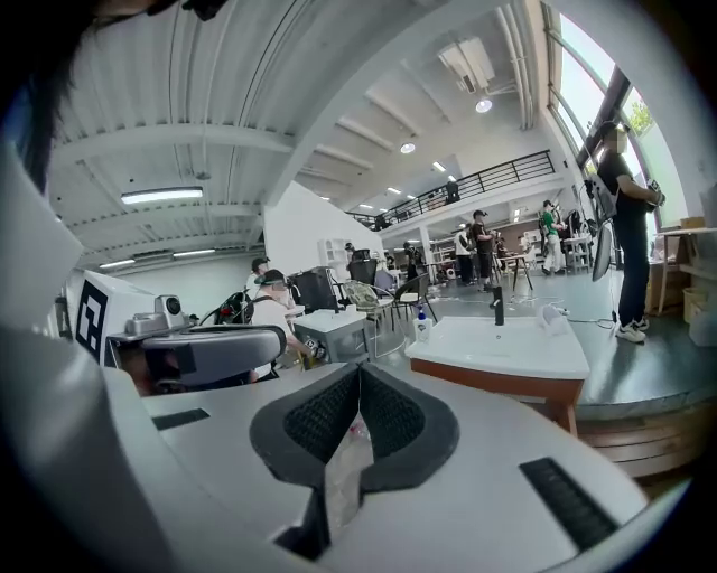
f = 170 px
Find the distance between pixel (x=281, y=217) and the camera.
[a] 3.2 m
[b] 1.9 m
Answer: [a]
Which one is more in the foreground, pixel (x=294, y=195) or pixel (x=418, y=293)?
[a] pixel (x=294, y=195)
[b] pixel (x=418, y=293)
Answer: [b]
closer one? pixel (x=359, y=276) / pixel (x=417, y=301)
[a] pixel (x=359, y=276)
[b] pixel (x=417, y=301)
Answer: [b]
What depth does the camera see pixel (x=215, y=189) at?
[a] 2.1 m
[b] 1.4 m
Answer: [a]
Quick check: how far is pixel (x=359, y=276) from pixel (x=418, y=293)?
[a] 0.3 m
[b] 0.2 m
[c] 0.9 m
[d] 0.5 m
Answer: [c]
